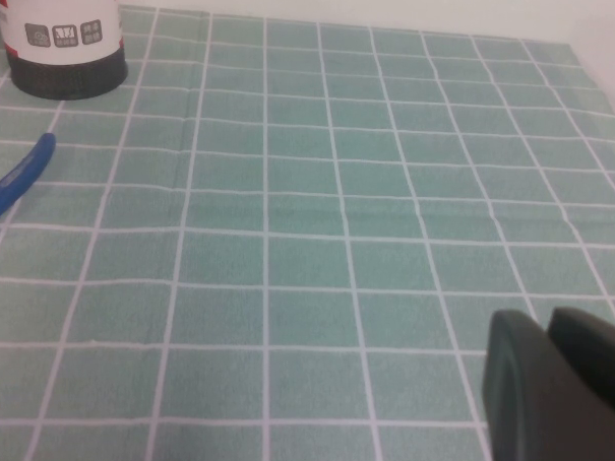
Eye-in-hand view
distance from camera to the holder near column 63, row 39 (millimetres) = 392
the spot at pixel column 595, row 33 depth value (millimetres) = 574
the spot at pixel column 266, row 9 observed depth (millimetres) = 550
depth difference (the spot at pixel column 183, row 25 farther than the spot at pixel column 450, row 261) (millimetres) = 188
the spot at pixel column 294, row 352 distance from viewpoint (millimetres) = 286
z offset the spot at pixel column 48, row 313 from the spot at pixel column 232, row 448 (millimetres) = 40
